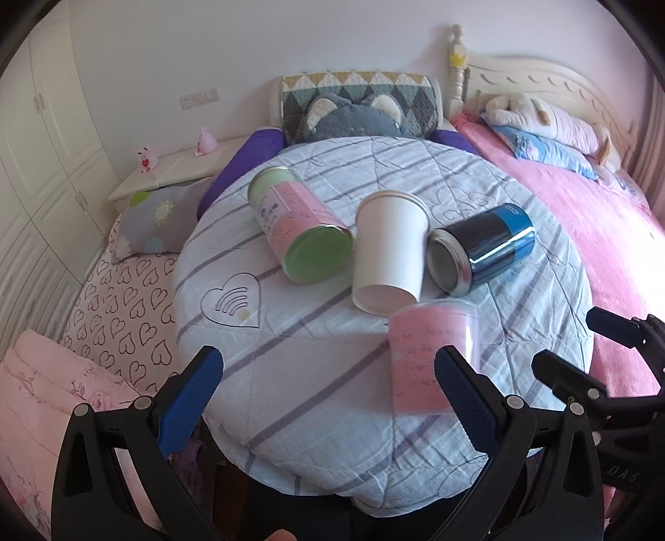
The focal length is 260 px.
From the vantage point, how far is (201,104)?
3.429 ft

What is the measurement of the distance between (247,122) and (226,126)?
128mm

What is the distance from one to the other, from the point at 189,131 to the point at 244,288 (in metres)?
1.44

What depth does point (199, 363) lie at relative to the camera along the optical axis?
0.09 meters

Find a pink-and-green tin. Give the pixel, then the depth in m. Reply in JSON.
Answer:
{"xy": [299, 229], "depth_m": 0.199}

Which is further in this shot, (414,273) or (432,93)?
(432,93)

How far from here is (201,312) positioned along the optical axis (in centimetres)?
22.8

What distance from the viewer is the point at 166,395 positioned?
0.07m

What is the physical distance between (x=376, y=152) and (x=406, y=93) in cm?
72.8

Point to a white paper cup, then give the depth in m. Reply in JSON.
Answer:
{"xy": [389, 258], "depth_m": 0.186}

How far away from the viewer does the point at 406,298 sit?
7.21 inches

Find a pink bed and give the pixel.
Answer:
(582, 217)

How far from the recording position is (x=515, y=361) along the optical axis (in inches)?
6.54

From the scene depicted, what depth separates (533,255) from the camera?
23.7 centimetres

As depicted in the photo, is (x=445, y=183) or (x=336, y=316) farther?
(x=445, y=183)

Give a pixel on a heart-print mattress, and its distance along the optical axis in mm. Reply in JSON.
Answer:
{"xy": [121, 308], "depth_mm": 779}

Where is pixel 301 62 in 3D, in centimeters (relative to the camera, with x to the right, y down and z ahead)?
(-11.7, -98.9, 89.2)

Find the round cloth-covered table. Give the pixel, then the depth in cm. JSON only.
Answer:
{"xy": [316, 375], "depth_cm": 18.3}

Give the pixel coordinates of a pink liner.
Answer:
(430, 358)

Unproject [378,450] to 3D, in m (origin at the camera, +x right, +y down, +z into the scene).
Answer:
(0.035, 0.122, 0.144)

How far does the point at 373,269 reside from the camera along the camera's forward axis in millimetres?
186

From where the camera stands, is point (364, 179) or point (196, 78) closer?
point (364, 179)

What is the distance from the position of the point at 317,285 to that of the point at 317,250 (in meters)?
0.04
